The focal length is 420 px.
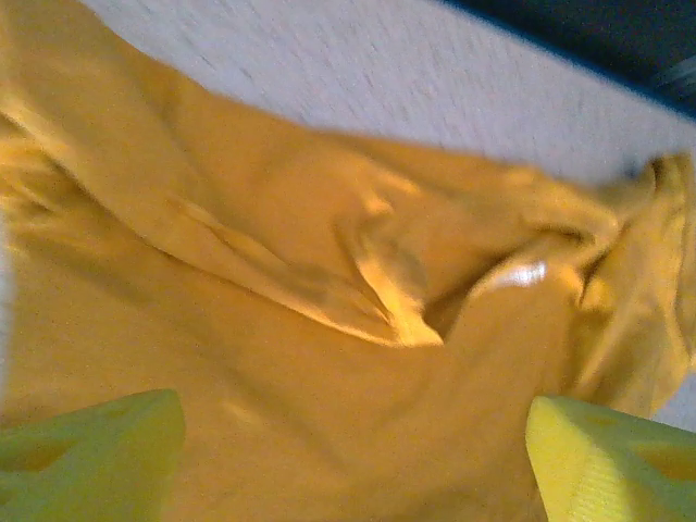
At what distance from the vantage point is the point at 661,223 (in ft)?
1.128

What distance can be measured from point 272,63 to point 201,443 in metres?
0.224

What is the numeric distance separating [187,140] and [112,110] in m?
0.043

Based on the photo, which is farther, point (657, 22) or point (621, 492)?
point (657, 22)

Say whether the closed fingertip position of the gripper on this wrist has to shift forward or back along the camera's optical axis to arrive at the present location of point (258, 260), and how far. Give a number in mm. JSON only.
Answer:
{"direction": "forward", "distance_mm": 141}

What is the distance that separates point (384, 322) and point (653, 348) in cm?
22.9

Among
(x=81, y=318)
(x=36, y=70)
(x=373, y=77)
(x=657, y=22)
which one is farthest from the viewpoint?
(x=657, y=22)

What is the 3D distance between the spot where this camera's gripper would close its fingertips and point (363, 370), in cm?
17.8

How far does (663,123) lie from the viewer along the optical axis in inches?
16.84

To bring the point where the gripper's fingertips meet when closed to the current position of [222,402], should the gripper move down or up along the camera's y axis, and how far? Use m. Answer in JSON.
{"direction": "down", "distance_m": 0.044}

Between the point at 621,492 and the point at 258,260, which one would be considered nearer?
the point at 621,492

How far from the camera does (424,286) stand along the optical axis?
0.253 metres

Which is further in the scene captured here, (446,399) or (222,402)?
(446,399)

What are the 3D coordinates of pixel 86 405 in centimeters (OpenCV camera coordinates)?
(-12.8, 7.1, 20.4)

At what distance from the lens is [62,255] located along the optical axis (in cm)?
20.2

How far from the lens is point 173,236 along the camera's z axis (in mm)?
209

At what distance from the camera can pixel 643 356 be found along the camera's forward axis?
0.323 m

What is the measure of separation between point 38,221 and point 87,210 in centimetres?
2.1

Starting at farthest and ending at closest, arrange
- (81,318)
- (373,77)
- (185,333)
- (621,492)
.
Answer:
(373,77)
(185,333)
(81,318)
(621,492)

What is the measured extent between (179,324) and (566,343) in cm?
28.9

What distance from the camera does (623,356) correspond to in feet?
1.059

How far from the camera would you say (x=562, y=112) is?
0.366 meters

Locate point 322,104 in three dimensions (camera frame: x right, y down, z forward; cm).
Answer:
(-1.6, -10.0, 27.1)

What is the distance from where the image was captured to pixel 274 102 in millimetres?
258

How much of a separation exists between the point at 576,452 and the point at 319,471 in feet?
0.677

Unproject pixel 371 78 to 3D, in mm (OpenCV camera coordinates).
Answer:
(16, -124, 288)

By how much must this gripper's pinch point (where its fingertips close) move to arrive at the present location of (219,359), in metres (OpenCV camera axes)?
(-0.072, 0.020, 0.139)
